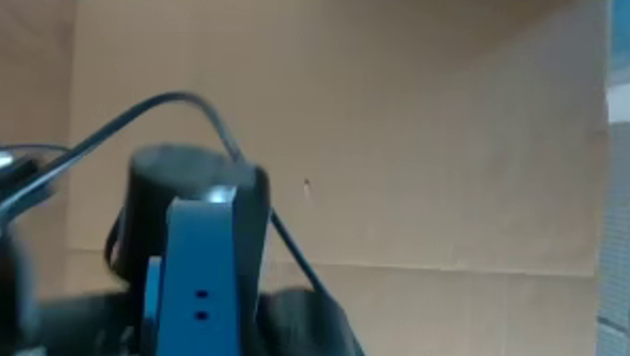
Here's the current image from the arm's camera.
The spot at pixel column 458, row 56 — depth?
1.061 m
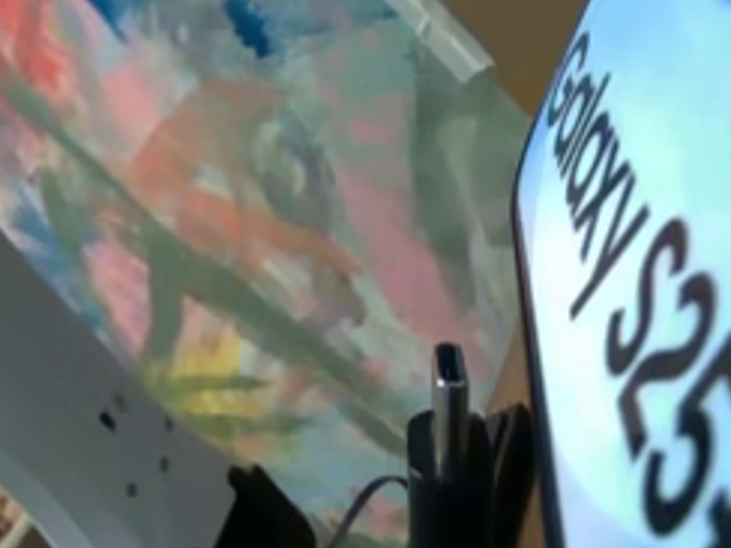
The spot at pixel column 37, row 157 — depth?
1.133 m
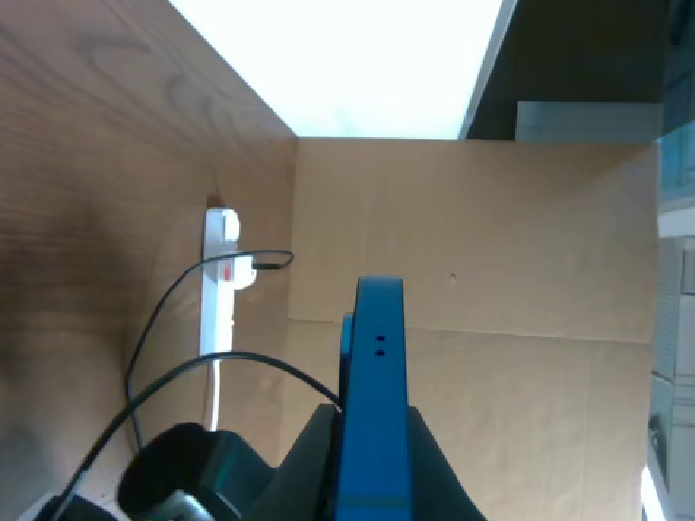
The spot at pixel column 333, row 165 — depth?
1.073 m
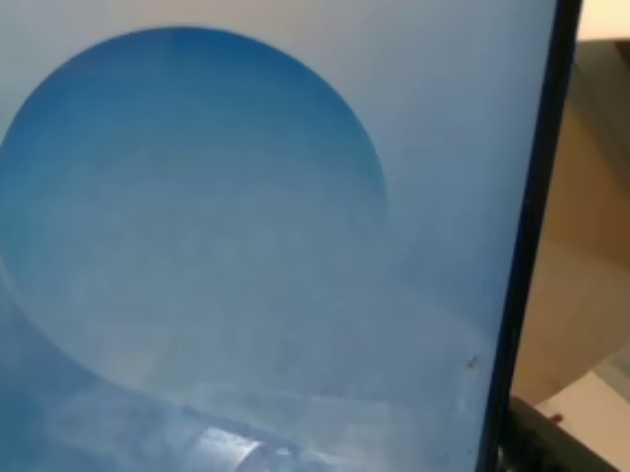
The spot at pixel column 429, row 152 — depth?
0.081 m
